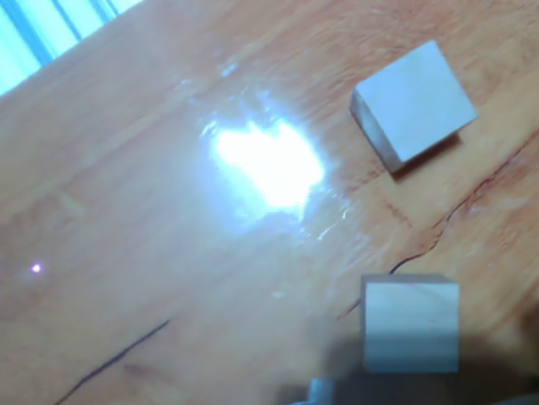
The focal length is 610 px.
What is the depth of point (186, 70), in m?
0.370
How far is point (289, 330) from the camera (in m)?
0.371
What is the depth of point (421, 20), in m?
0.375
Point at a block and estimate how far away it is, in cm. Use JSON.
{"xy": [410, 105], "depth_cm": 32.4}
